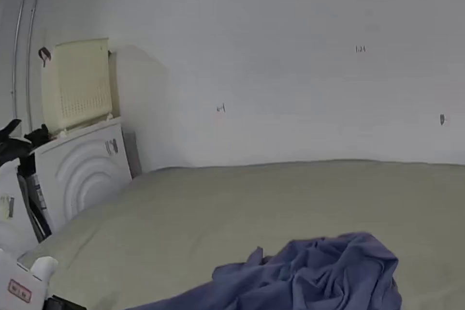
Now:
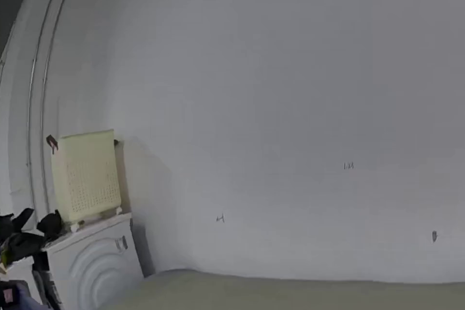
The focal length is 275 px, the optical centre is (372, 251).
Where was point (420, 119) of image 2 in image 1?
[432, 11]
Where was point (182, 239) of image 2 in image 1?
[176, 135]
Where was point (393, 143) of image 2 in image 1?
[405, 30]
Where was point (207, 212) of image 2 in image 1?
[206, 102]
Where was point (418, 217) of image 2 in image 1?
[427, 99]
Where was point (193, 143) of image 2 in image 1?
[196, 36]
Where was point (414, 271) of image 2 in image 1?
[420, 153]
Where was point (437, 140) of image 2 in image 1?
[447, 30]
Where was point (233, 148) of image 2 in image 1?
[240, 36]
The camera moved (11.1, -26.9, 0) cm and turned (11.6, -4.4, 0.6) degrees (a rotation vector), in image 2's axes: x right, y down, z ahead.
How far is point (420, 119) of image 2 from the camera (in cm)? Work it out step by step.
Same point in image 1: (432, 11)
Lens distortion: too large to triangulate
Estimated depth ≈ 94.2 cm
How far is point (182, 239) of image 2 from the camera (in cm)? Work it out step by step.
Same point in image 1: (176, 135)
Lens distortion: too large to triangulate
Estimated depth ≈ 123.6 cm
